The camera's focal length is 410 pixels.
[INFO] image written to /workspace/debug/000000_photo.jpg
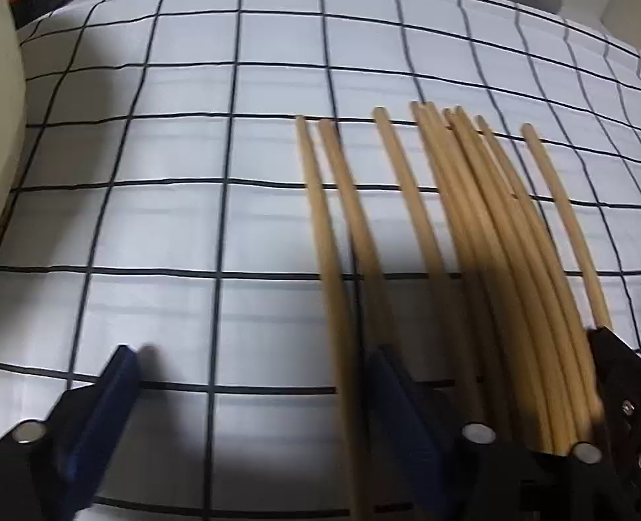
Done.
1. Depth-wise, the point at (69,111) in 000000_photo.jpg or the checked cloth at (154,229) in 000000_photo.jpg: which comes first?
The checked cloth at (154,229) in 000000_photo.jpg
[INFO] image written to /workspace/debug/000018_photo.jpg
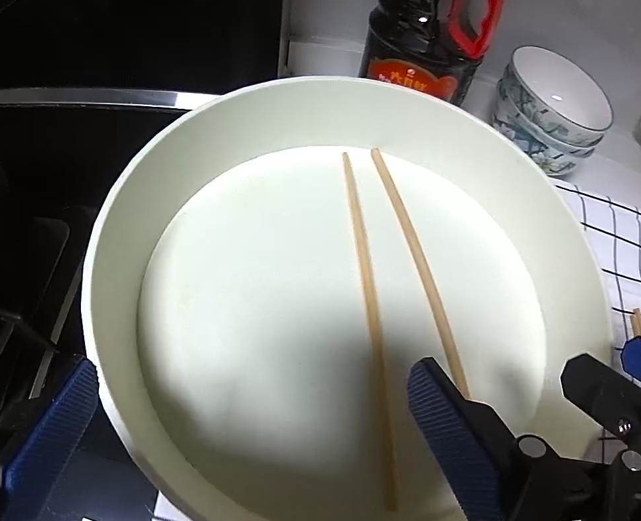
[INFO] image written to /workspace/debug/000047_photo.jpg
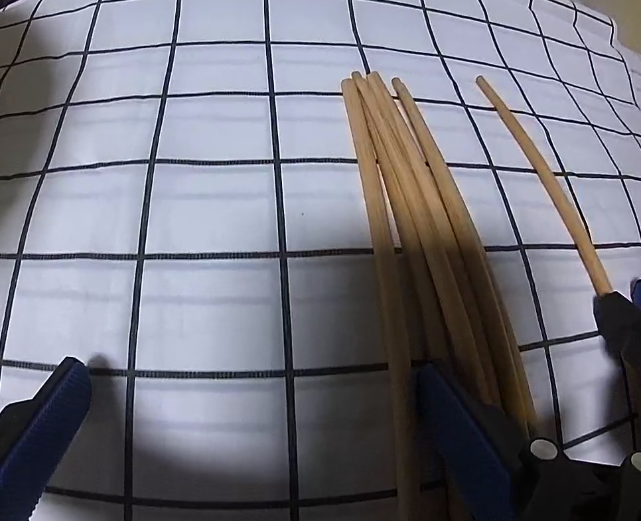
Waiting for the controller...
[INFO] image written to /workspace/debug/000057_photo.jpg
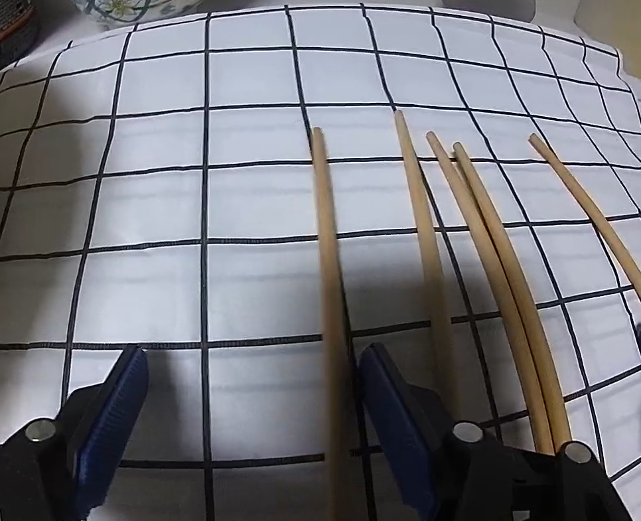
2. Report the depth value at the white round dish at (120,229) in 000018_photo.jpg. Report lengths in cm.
~19.3cm
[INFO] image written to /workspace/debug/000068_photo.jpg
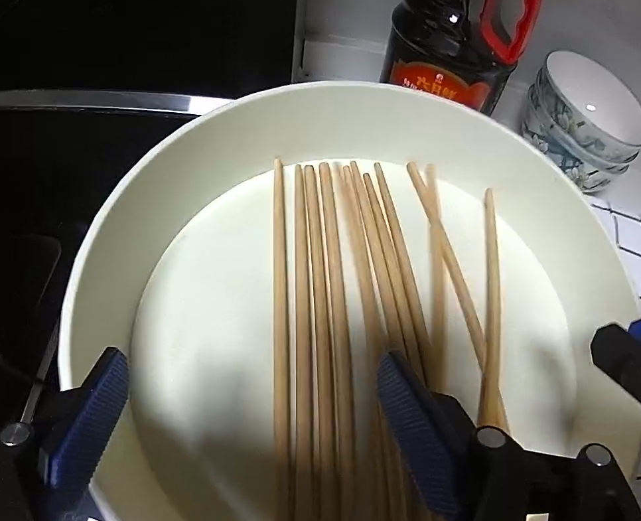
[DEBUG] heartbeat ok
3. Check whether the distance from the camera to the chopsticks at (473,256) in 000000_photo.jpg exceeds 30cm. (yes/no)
No
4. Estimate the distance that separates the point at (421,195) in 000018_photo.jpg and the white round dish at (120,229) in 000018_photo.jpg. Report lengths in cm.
~20.8cm
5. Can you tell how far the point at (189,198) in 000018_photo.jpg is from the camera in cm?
~25.8cm
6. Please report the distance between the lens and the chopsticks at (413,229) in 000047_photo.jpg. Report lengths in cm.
~14.3cm
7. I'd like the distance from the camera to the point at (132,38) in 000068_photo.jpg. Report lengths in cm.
~27.1cm
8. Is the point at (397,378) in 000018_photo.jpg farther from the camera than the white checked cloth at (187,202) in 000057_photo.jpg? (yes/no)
Yes
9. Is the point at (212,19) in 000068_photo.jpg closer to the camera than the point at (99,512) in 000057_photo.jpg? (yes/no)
No
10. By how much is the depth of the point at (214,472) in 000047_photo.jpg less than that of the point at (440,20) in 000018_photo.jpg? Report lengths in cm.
15.7cm
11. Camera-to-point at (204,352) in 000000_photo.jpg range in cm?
~12.3cm
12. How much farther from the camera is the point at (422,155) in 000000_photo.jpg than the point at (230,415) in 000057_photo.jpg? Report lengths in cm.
5.8cm
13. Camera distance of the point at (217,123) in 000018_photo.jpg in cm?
~24.2cm
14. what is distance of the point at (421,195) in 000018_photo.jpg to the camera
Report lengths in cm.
~29.4cm
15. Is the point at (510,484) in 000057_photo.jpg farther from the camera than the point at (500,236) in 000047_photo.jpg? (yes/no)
No
